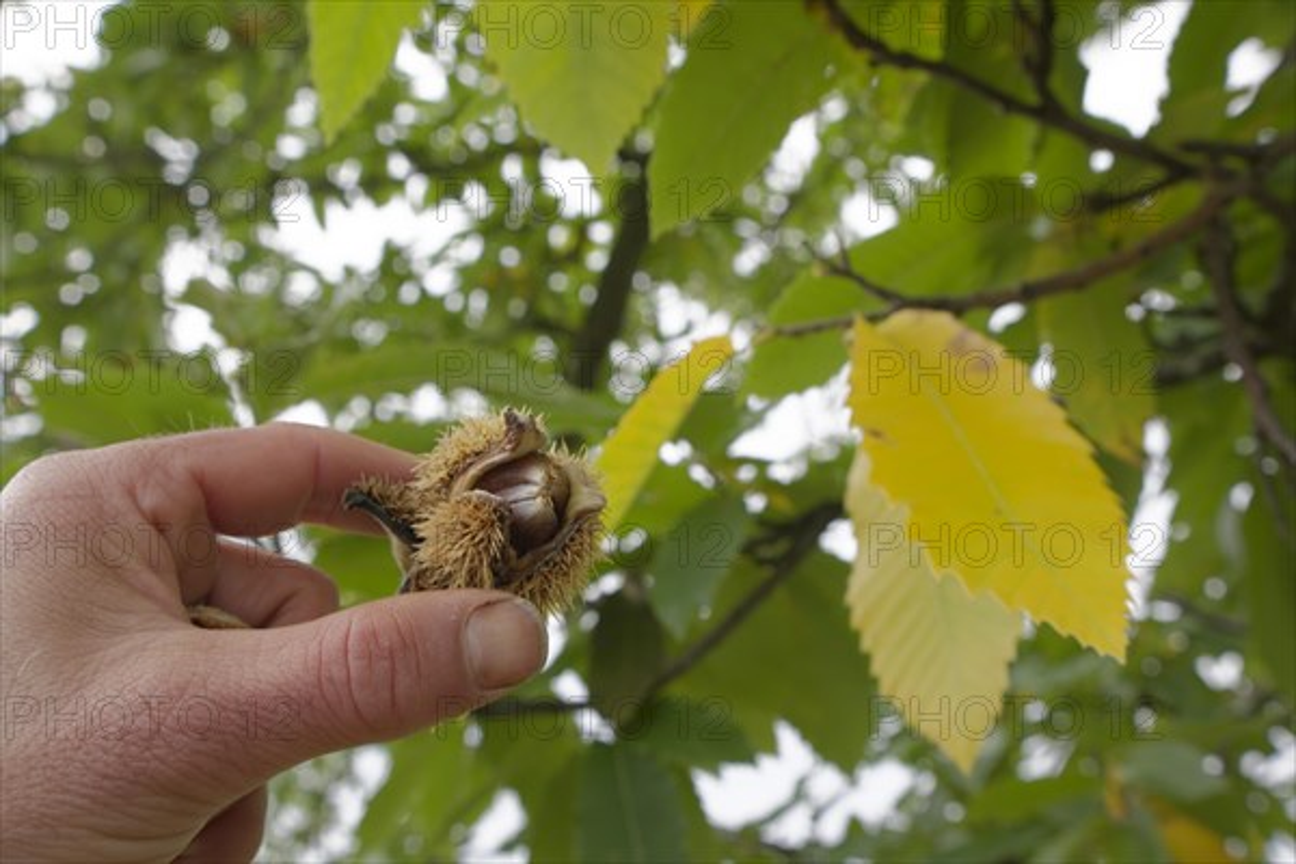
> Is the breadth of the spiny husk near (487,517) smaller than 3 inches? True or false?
True.
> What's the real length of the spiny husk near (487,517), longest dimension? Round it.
2 inches.
